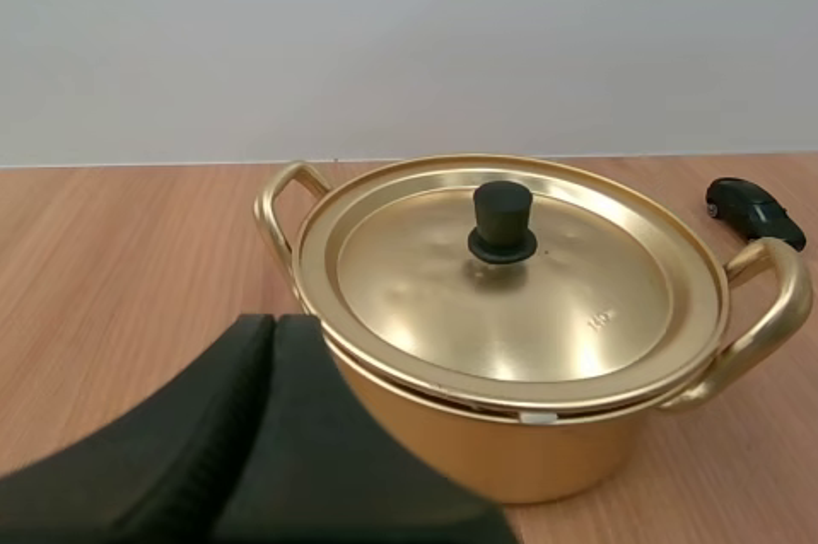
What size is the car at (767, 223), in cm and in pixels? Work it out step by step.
Actual size: about 6.4 cm
Opposite edges: (710, 183), (802, 249)
Size in pixels = sqrt((802 - 710)^2 + (249 - 183)^2) = 113 px
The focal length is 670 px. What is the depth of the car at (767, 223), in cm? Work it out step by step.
Depth = focal length * actual size / size in pixels = 670 * 6.4 / 113 = 37.9 cm
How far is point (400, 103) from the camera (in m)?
0.486
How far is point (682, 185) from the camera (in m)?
0.464
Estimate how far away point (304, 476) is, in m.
0.061
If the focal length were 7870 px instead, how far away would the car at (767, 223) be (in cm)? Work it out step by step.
Depth = focal length * actual size / size in pixels = 7870 * 6.4 / 113 = 445.7 cm
